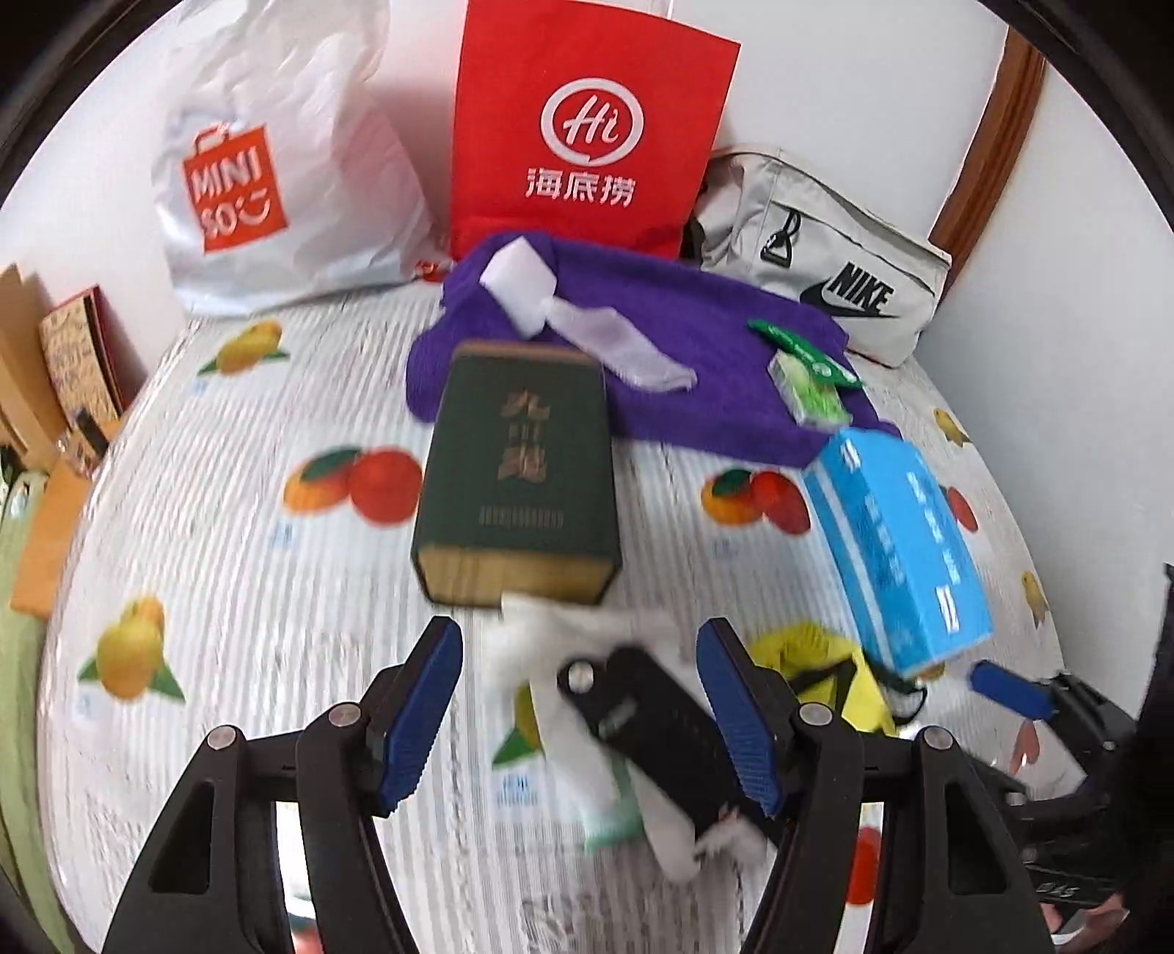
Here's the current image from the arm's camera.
Estimate where the thin white sachet is relative to the camera in 3D, returning x, y, z in cm with axes x forward, y right, z up.
(32.1, 3.4, 12.2)
so where's the green packet relative to the camera? x, y, z please, in cm, axes x forward, y right, z up.
(31.9, 18.4, 10.8)
Using a camera-centered coordinate system with x forward, y right, z up, where is the crumpled white tissue, in cm?
(18.8, -0.9, -5.6)
Report the vector from the camera to the white sponge as three numbers in cm, with axes x forward, y right, z up.
(28.0, -4.5, 15.5)
